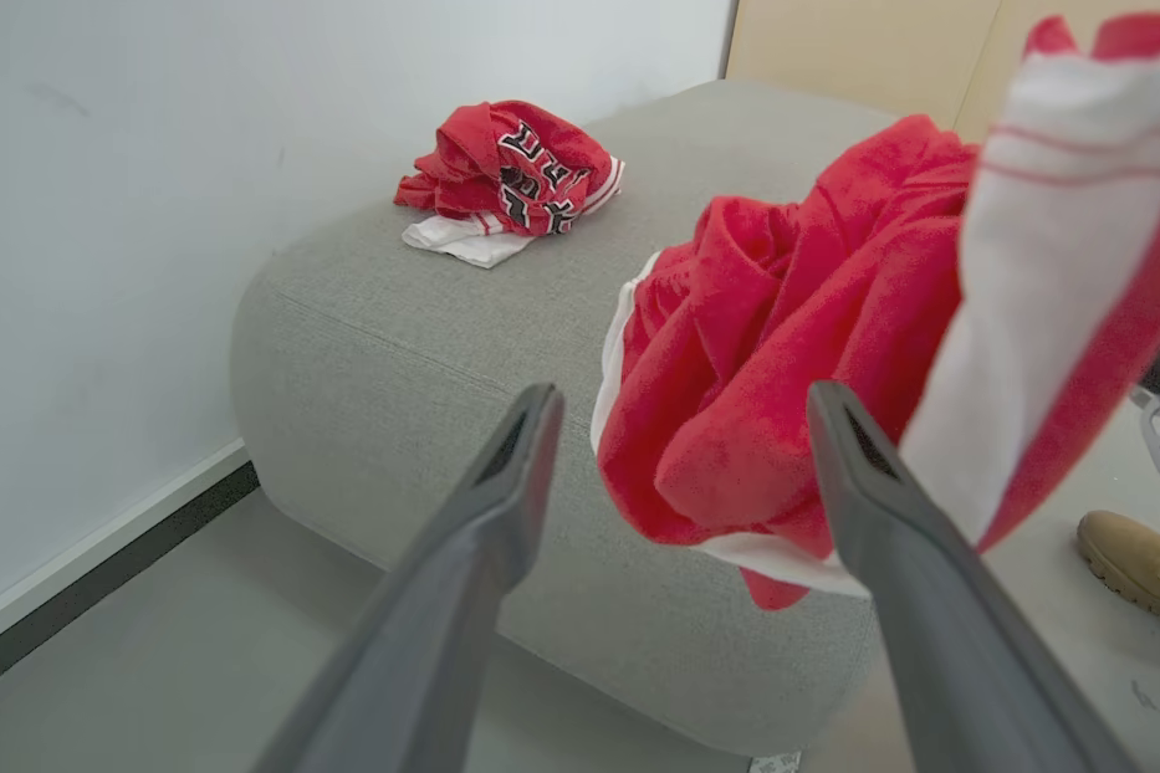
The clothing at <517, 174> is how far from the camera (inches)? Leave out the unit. 18.9
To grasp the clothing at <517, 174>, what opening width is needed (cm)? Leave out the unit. 10.7
